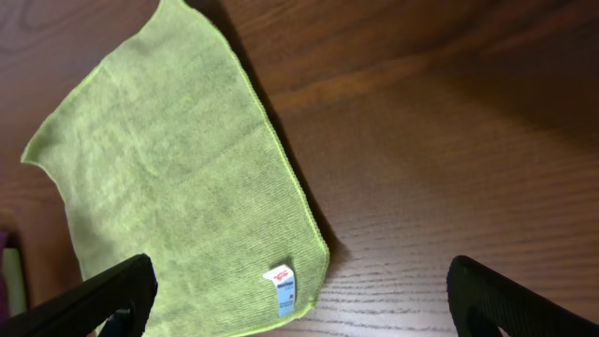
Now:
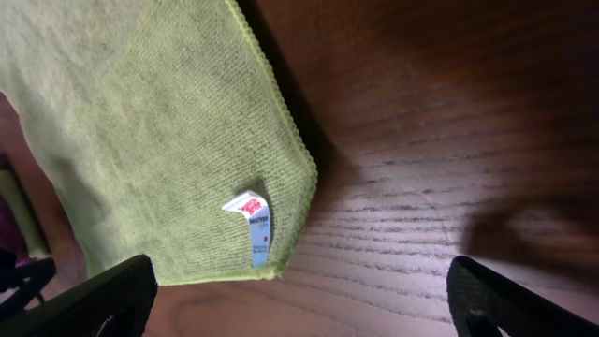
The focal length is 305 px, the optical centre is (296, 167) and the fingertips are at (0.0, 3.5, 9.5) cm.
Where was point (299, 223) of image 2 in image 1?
[319, 281]
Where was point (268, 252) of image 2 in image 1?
[293, 304]
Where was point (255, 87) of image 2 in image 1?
[292, 204]
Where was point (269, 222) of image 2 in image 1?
[294, 285]
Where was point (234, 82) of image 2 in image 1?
[279, 200]
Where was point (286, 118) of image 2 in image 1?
[313, 222]
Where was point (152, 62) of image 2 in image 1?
[219, 181]
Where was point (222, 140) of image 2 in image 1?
[265, 233]
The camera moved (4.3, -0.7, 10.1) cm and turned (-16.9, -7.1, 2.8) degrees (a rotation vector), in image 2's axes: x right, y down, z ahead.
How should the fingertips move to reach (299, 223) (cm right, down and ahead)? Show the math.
In image 1: (319, 281)
Lens distortion: small
Corrected for the turn = (319, 281) rotated by (16.9, 7.1, -2.8) degrees = (358, 185)
Disparity in x = 358 - 299 = 59 px
Pixels from centre = 358 - 296 = 62 px
Depth = (focal length * move right - pixels from centre * move ahead) / disparity = (305 * 4.3 - 62 * 10.1) / 59 = (1311.5 - 626.2) / 59 = 685.3 / 59 = 11.6 cm
Right of the camera = (x - centre x) * depth / focal length = (299 - 296) * 11.6 / 305 = 0.1 cm
Down from the camera = (y - centre y) * depth / focal length = (223 - 167) * 11.6 / 305 = 2.1 cm
From the fingertips = (right, down, depth) - fingertips = (0.1, 2.1, 11.6) - (0.0, 3.5, 9.5) = (0.1, -1.4, 2.1) cm
Between the fingers? no
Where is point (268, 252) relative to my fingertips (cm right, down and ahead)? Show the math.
In image 1: (293, 304)
Lens distortion: small
Corrected for the turn = (293, 304) rotated by (16.9, 7.1, -2.8) degrees = (334, 206)
Disparity in x = 334 - 268 = 66 px
Pixels from centre = 334 - 296 = 38 px
Depth = (focal length * move right - pixels from centre * move ahead) / disparity = (305 * 4.3 - 38 * 10.1) / 66 = (1311.5 - 383.8) / 66 = 927.7 / 66 = 14.1 cm
Right of the camera = (x - centre x) * depth / focal length = (268 - 296) * 14.1 / 305 = -1.3 cm
Down from the camera = (y - centre y) * depth / focal length = (252 - 167) * 14.1 / 305 = 3.9 cm
From the fingertips = (right, down, depth) - fingertips = (-1.3, 3.9, 14.1) - (0.0, 3.5, 9.5) = (-1.3, 0.4, 4.6) cm
Between the fingers? no
